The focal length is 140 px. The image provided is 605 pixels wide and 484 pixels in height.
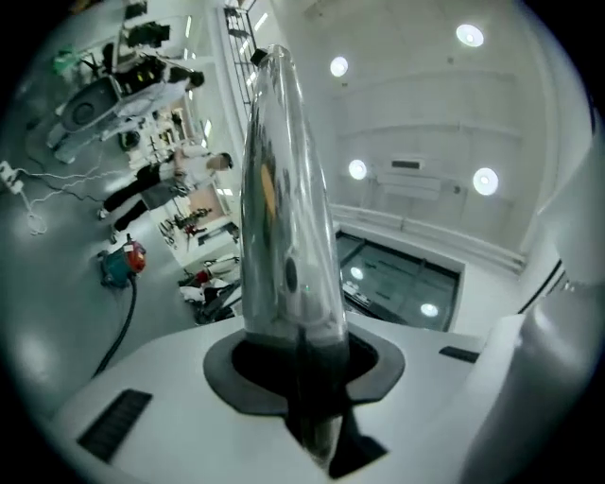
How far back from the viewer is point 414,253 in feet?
10.20

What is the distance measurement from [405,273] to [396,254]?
0.67 m

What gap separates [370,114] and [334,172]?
234.2 centimetres

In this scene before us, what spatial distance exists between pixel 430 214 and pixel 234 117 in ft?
18.32

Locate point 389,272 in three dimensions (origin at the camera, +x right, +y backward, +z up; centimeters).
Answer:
(223.7, -323.2, -84.1)

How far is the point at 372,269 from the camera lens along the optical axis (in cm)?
346.1

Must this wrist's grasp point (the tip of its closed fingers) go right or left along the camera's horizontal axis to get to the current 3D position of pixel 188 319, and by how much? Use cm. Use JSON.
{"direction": "left", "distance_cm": 218.8}

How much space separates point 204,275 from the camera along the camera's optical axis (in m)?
2.85

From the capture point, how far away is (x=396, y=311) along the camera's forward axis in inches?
92.79

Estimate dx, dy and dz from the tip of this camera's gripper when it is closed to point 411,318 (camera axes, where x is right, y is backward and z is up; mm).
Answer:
(2110, -2031, -1460)

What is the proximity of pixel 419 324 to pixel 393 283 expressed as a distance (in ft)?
3.68

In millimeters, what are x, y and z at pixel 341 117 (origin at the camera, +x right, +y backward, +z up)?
(1332, -3782, 4027)

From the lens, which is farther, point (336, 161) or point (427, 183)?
point (336, 161)

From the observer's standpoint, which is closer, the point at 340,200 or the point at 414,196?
the point at 414,196

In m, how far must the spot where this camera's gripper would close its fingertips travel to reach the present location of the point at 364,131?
5.22

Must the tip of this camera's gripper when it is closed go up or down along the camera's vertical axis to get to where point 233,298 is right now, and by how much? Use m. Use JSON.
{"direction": "down", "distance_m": 1.309}

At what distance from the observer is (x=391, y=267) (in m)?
3.37

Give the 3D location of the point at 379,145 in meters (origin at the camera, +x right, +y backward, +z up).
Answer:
(2.315, -3.475, 2.802)

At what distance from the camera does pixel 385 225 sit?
3.71 meters

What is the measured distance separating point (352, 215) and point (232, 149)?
3969 millimetres

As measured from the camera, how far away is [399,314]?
90.07 inches

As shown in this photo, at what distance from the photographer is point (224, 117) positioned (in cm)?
263.8

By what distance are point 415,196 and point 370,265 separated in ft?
7.57

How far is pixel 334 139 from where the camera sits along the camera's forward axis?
175.42 inches
